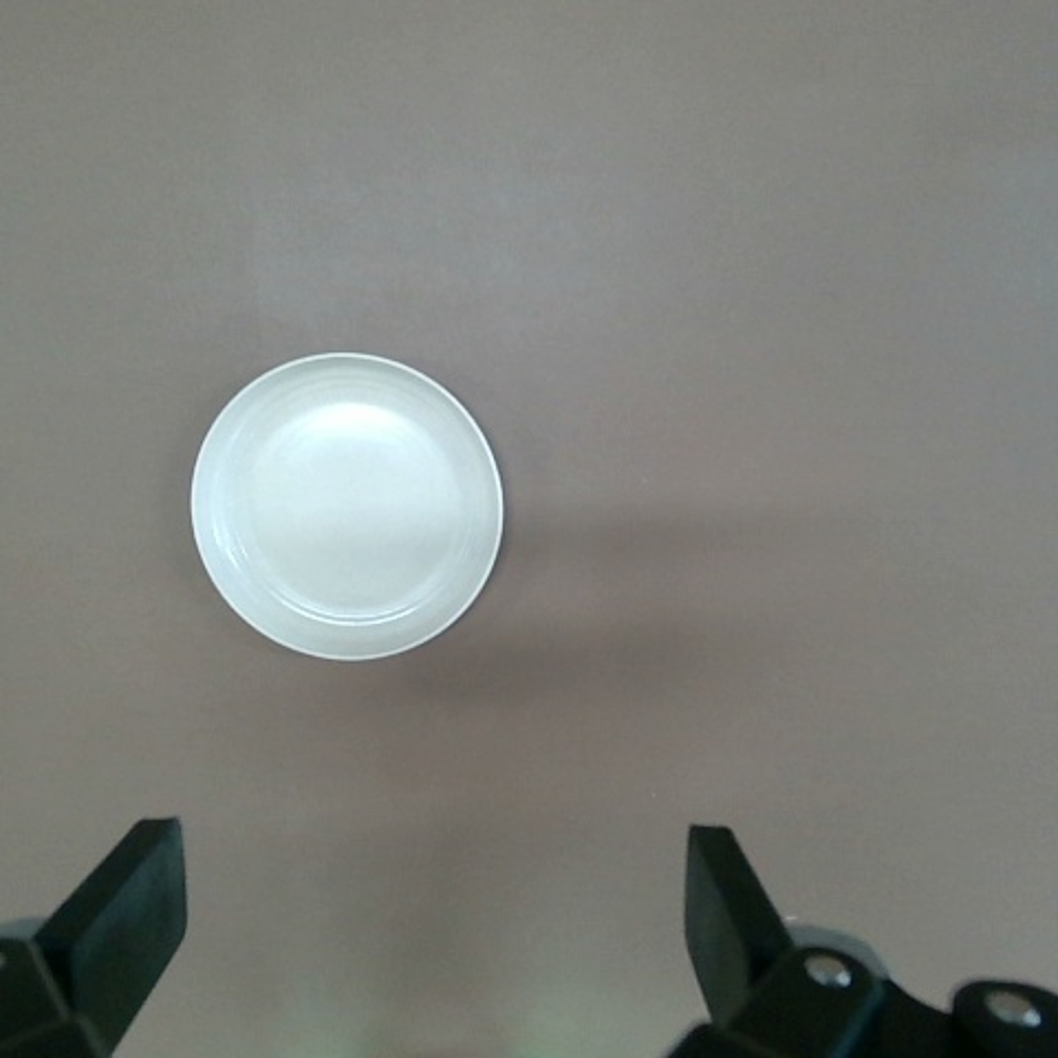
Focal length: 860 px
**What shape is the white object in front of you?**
Round

**Before I do anything, I need to know how wide the beige plate at (349, 505) is. (Unit: m) A rough figure will do. Leave out the unit.**
0.20

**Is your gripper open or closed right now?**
Open

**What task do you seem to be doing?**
Possibly reaching for a plate

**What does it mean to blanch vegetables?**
Boil briefly, then cool in ice water

